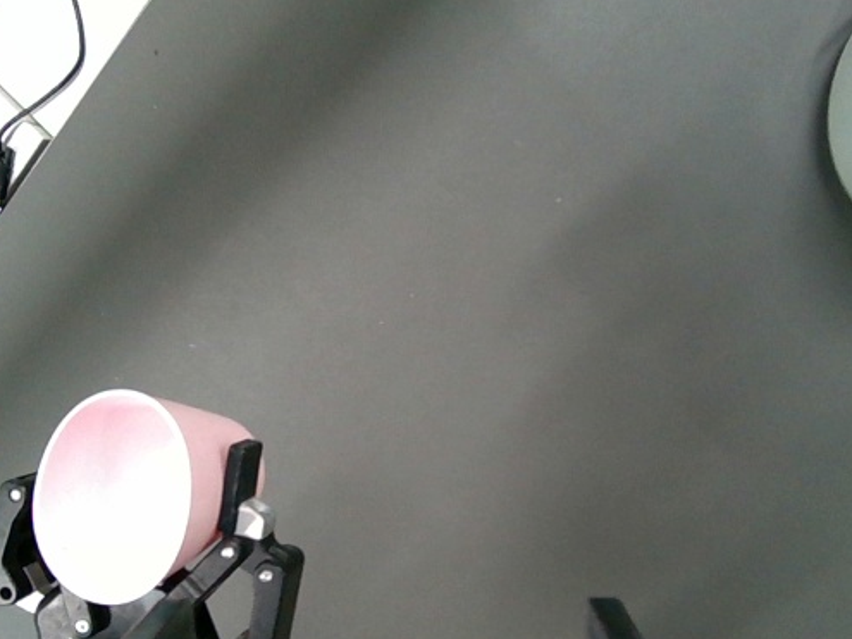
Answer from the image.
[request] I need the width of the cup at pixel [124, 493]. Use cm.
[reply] Around 8.4 cm across.
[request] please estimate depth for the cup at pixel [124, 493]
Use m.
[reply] It's roughly 0.318 m from the lens.
